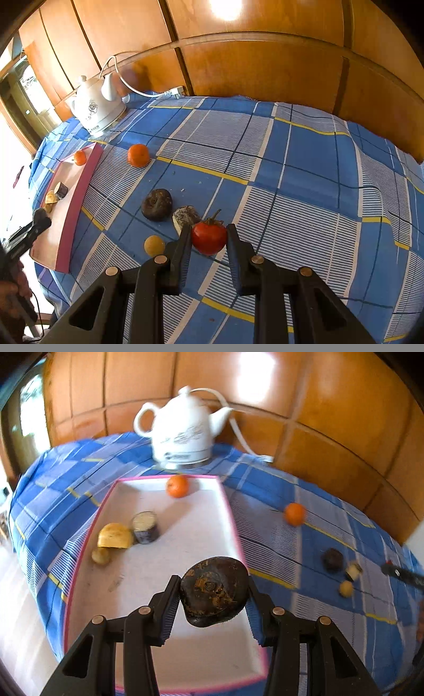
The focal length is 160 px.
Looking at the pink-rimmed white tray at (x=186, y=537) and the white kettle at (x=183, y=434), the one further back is the white kettle.
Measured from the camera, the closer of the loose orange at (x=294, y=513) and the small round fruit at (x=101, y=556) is the small round fruit.
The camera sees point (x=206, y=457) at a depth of 0.356 meters.
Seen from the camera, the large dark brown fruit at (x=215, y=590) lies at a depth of 0.095 meters.
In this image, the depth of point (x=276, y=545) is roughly 0.231 meters.
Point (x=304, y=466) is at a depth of 0.404 meters.
